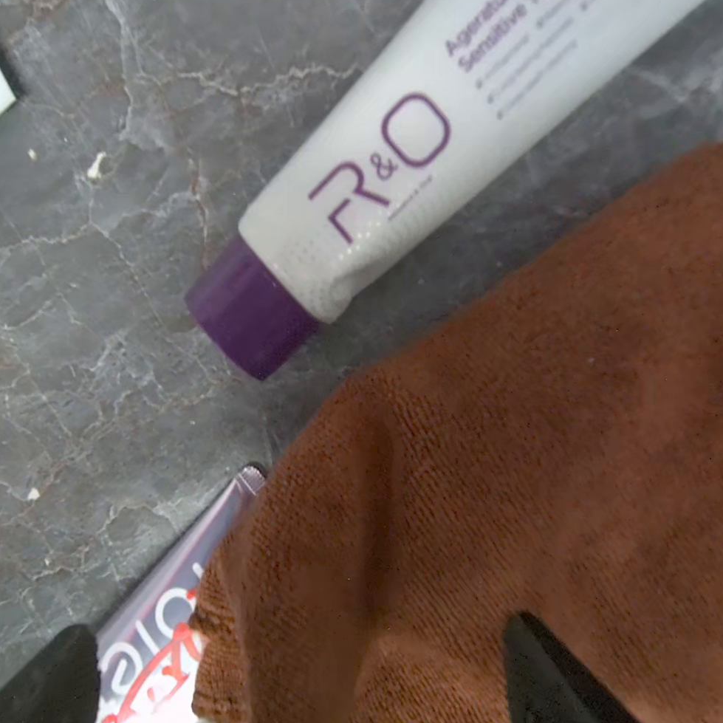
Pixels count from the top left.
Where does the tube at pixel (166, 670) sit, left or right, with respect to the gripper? The answer is left.
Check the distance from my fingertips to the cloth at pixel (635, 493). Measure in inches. I estimate 3.2 inches.
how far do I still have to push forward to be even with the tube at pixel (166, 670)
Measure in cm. About 4.1 centimeters.
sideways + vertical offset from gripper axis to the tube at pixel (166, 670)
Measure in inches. Move 1.7 inches left and 2.3 inches down.
